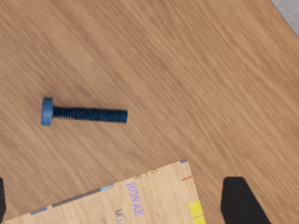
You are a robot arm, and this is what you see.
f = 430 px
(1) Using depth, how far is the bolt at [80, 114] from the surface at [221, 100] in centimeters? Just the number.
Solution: 16.7
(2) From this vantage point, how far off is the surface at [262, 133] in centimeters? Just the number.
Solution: 53.4
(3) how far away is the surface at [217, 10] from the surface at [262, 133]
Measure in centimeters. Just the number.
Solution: 15.7
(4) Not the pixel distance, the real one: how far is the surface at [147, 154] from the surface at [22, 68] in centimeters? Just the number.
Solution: 17.1
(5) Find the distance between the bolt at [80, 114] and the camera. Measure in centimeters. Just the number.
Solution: 46.2
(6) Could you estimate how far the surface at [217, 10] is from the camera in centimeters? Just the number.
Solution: 50.0
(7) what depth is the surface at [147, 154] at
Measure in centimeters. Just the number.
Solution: 50.5
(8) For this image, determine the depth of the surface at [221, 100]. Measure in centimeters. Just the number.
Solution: 51.7
